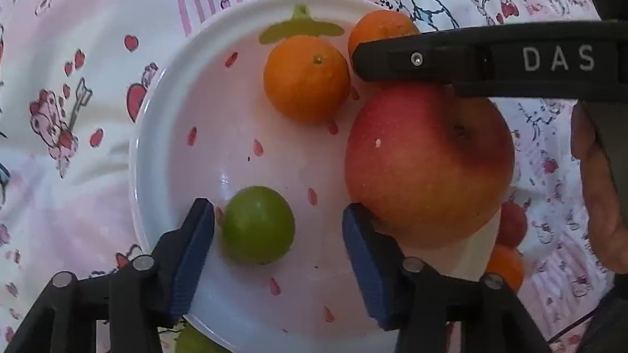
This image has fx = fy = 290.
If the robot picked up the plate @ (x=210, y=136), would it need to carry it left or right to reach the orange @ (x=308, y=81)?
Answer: right
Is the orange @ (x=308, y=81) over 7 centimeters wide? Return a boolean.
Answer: false
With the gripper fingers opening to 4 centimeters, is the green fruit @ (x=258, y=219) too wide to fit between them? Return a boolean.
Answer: false
